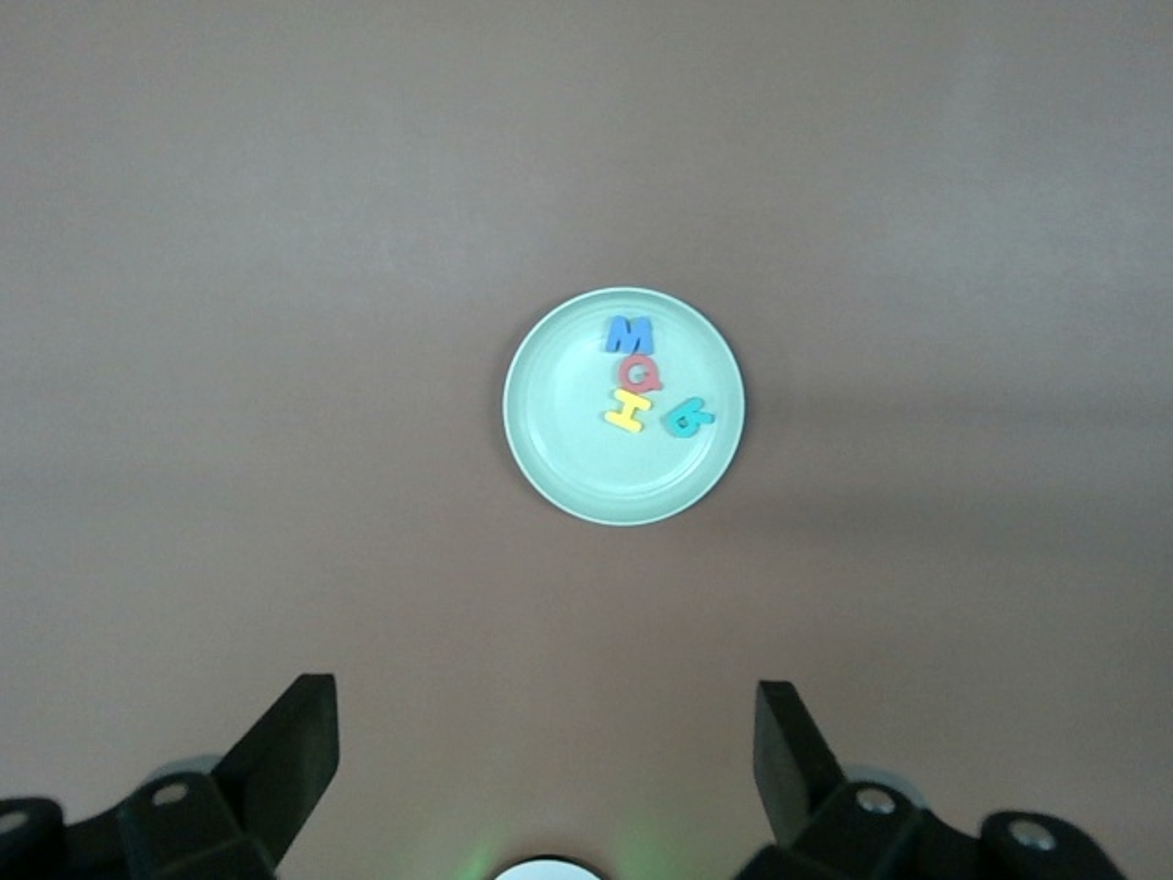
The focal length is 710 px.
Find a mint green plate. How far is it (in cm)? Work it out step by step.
Position in the image: (609, 475)
Opposite edges: (503, 407), (743, 407)
Size in pixels = 743 - 503 = 240 px
Real size ≈ 20.0 cm
Depth = focal length · real size / size in pixels = 710 · 20.0 / 240 = 59.2 cm
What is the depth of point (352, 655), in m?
0.672
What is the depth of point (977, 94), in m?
0.558
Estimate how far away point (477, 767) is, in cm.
69.1
